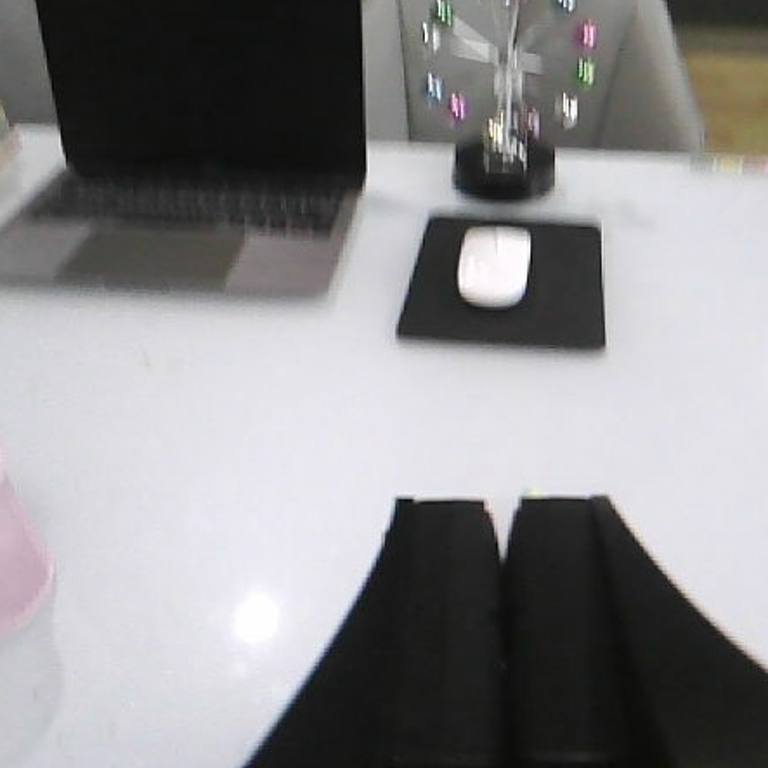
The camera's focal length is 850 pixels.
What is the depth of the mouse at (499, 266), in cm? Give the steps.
Physical size ≈ 5.8 cm
Endpoints: (458, 266), (529, 266)
Size in the image = 529 - 458 = 71 px
Distance from the camera = focal length · physical size / size in the image = 850 · 5.8 / 71 = 69.4 cm
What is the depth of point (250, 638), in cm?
45.8
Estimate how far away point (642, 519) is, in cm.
52.8
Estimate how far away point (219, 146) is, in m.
0.838
